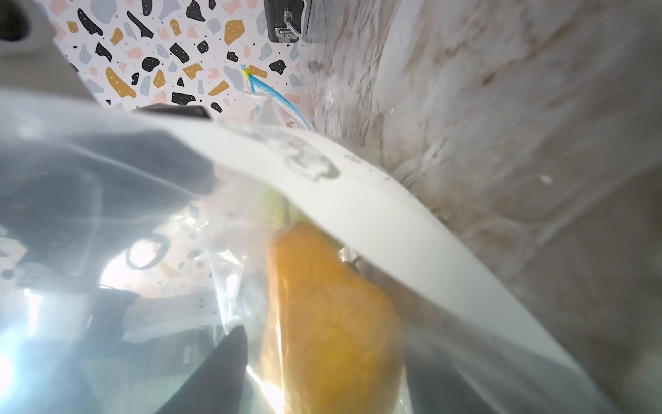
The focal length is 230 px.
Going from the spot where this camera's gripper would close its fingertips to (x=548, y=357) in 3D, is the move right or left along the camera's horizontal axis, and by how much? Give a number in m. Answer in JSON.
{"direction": "right", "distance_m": 0.048}

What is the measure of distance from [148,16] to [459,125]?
2.560 ft

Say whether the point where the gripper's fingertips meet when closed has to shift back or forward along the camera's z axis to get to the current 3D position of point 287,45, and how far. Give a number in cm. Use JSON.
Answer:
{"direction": "forward", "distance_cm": 51.9}

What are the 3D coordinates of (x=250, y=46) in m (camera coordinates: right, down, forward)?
(-0.196, -0.385, 0.602)

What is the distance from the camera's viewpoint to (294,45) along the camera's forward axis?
2.021ft

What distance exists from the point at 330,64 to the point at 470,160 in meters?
0.212

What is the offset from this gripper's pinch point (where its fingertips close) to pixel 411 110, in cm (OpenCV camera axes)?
(3.5, -8.7, 0.1)

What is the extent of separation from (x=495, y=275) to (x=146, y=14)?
81.2cm

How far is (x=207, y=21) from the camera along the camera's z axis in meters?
0.572

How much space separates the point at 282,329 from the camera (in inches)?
3.29

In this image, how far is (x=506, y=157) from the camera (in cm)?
5.7

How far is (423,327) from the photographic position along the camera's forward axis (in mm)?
93

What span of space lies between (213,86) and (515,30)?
0.709 m

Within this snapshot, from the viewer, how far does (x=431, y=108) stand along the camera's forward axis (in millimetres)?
84

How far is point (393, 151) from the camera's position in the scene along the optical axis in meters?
0.116

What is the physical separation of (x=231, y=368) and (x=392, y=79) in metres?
0.129

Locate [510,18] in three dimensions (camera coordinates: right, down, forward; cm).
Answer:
(4.2, -4.0, 5.3)

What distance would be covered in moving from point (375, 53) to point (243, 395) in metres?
0.161

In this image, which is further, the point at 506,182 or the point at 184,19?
the point at 184,19

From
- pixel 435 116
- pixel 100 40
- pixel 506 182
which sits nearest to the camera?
pixel 506 182

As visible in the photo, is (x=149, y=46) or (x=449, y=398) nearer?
(x=449, y=398)

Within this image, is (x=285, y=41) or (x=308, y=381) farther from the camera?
(x=285, y=41)

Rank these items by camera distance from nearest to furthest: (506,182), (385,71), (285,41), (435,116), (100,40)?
(506,182) → (435,116) → (385,71) → (285,41) → (100,40)

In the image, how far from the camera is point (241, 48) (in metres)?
0.600

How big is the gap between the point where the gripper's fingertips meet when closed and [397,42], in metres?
0.122

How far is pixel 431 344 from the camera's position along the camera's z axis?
0.273ft

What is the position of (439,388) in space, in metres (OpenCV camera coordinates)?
(0.033, 0.049, 0.067)
